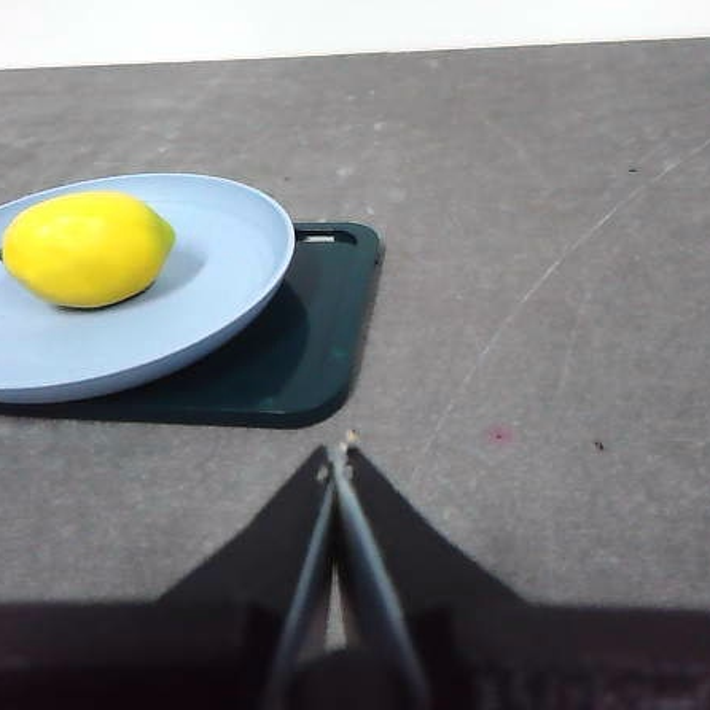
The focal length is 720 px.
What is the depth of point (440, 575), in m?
0.085
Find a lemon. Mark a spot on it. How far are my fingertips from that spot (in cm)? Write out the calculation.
Where the fingertips would meet: pixel (341, 498), depth ≈ 12.3 cm
Lemon: pixel (91, 249), depth ≈ 33.1 cm
Forward = object depth - fingertip depth = 33.1 - 12.3 = 20.8 cm
Right of the fingertips ≈ -11.3 cm
Down from the fingertips ≈ -6.5 cm
Distance = √(forward² + right² + down²) = √(20.8² + (-11.3)² + (-6.5)²) = 24.5 cm
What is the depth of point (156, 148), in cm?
55.5
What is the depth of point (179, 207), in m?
0.421
